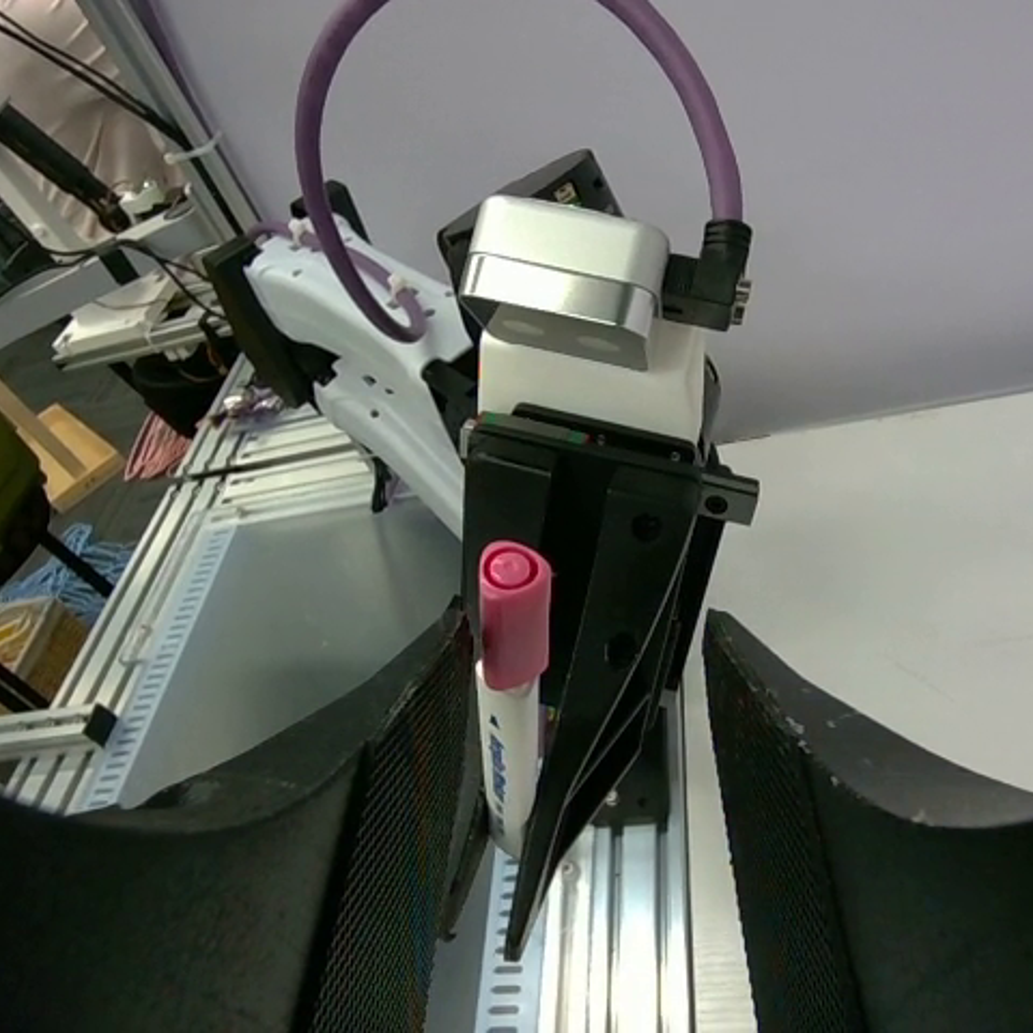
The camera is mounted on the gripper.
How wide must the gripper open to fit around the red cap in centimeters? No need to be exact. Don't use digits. one centimetre
